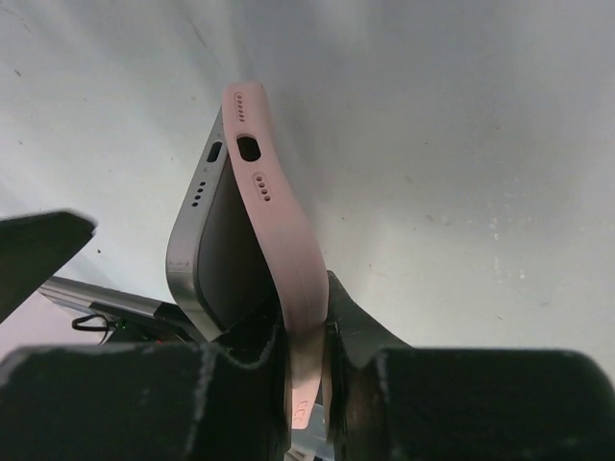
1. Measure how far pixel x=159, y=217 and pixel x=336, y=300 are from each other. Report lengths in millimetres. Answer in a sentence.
The direct distance between pixel x=159, y=217 and pixel x=336, y=300 works out to 184 mm.
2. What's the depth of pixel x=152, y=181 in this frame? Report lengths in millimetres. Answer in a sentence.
Relative to the camera, pixel x=152, y=181 sits at a depth of 219 mm.
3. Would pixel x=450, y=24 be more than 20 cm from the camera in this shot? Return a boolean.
False
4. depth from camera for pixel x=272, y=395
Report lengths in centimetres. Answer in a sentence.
Measured from the camera, pixel x=272, y=395 is 6.8 cm away.
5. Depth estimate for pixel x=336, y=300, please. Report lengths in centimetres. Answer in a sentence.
Pixel x=336, y=300 sits 10.6 cm from the camera.
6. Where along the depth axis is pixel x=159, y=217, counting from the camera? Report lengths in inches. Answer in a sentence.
From the viewpoint of this photo, pixel x=159, y=217 is 9.9 in away.
